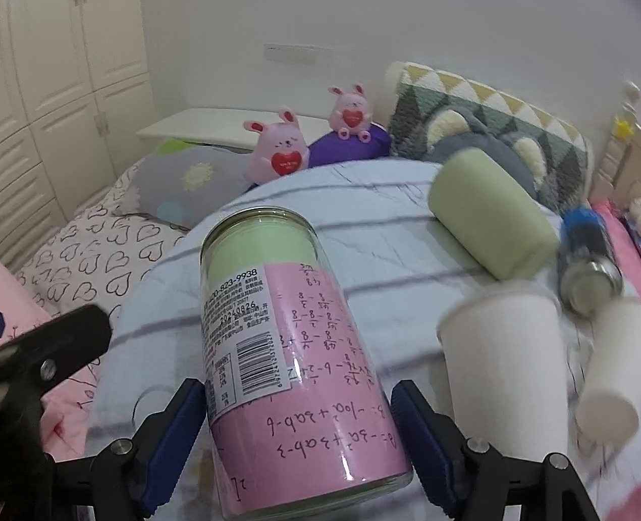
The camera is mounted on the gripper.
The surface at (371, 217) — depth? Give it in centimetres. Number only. 27.0
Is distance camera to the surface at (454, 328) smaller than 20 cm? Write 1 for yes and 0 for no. 1
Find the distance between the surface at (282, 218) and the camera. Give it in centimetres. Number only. 15.0
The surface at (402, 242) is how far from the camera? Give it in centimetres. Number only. 24.8
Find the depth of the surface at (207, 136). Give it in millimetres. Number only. 1100
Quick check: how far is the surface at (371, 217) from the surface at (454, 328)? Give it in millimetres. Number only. 147
